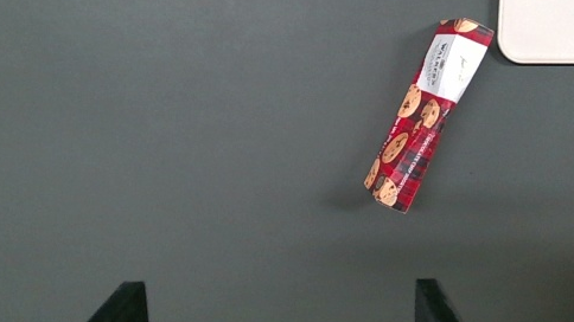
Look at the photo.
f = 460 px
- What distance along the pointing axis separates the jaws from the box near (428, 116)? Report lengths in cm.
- About 38.4cm.
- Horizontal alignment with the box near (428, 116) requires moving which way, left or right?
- Right.
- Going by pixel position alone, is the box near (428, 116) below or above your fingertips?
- Above.
